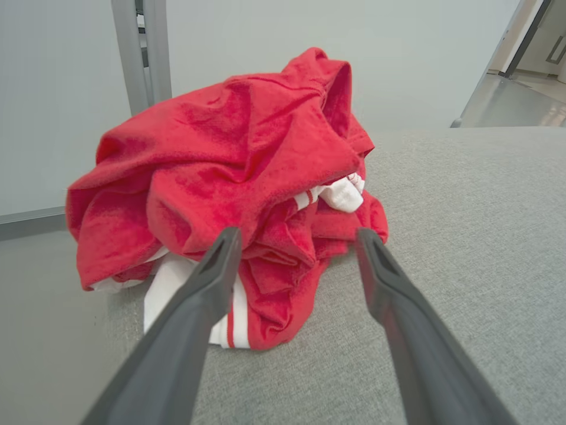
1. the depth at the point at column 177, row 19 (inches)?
18.3 inches
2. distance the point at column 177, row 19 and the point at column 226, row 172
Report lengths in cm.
45.7 centimetres
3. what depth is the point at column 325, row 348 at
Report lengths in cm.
15.9 centimetres
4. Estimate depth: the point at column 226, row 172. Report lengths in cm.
14.4 centimetres
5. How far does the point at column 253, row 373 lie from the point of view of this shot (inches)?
5.9 inches
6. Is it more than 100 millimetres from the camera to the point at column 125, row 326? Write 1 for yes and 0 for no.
1
